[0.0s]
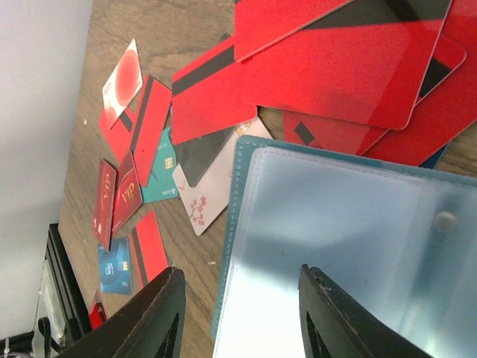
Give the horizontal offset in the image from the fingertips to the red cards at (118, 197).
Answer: Left: 12.3 cm
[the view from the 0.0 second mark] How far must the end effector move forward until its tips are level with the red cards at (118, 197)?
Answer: 18.4 cm
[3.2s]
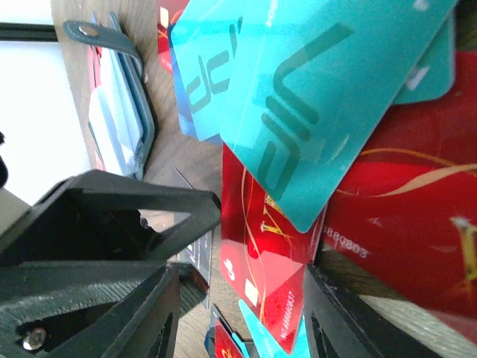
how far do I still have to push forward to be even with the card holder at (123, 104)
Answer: 14.9 cm
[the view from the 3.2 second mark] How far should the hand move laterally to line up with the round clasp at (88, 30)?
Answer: Left: 8.7 cm
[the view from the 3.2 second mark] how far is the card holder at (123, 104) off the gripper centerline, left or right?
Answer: Left: 8.9 cm
